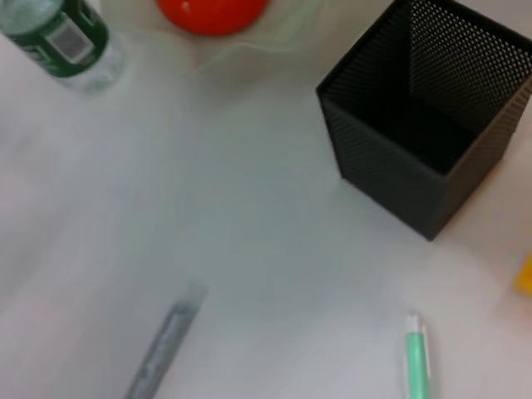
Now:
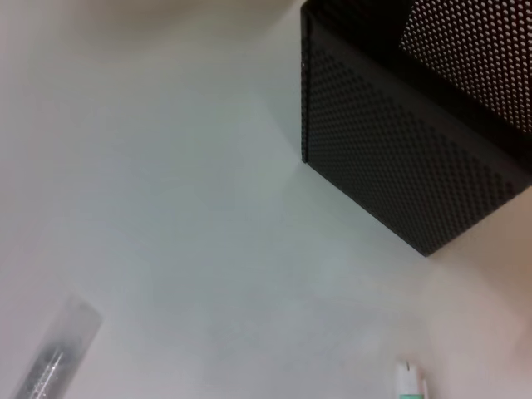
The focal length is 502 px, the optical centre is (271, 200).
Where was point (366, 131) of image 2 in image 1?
[367, 157]
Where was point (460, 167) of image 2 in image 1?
[416, 177]
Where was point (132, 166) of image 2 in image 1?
[225, 186]
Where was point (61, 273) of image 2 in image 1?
[181, 257]
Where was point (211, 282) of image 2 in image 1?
[279, 262]
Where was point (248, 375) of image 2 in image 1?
[304, 323]
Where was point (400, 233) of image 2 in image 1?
[409, 226]
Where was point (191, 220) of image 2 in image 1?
[265, 221]
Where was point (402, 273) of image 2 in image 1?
[412, 254]
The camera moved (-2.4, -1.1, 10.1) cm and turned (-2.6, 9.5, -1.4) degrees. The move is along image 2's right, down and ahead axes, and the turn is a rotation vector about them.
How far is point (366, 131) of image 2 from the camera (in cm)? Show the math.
Match in image 1: (367, 157)
Lens distortion: small
Without the rotation = (367, 157) rotated by (2.6, -9.5, 1.4) degrees = (284, 136)
Disparity in x = 284 - 366 = -82 px
Pixels from centre = 284 - 271 = 13 px
Depth = (focal length × move right - pixels from centre × move ahead) / disparity = (502 × (-2.4) - 13 × 10.1) / (-82) = (-1204.8 - 131.3) / (-82) = -1336.1 / (-82) = 16.3 cm
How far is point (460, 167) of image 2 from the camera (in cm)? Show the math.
Match in image 1: (416, 177)
Lens distortion: small
Without the rotation = (416, 177) rotated by (2.6, -9.5, 1.4) degrees = (330, 158)
Disparity in x = 330 - 460 = -130 px
Pixels from centre = 330 - 271 = 59 px
Depth = (focal length × move right - pixels from centre × move ahead) / disparity = (502 × (-2.4) - 59 × 10.1) / (-130) = (-1204.8 - 595.9) / (-130) = -1800.7 / (-130) = 13.9 cm
